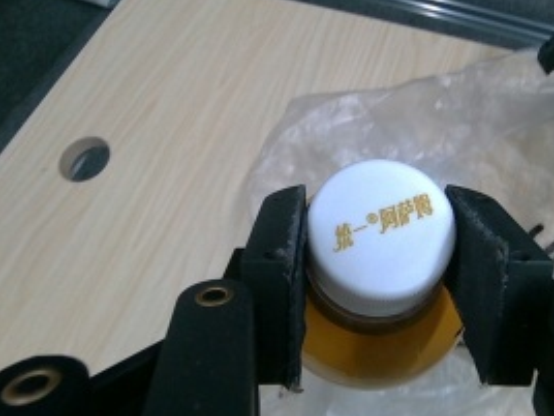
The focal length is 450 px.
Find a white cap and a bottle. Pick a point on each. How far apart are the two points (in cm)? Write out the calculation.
White cap: pixel (381, 220), depth ≈ 9.1 cm
Bottle: pixel (383, 323), depth ≈ 9.4 cm
Offset in the image plane ≈ 2.2 cm
Depth offset = 9.4 - 9.1 = 0.3 cm
Distance = √(offset in the image plane² + depth offset²) = √(2.2² + 0.3²) = 2.2 cm
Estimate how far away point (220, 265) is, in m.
0.370
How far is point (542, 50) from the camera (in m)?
0.303
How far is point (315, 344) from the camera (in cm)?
9.9
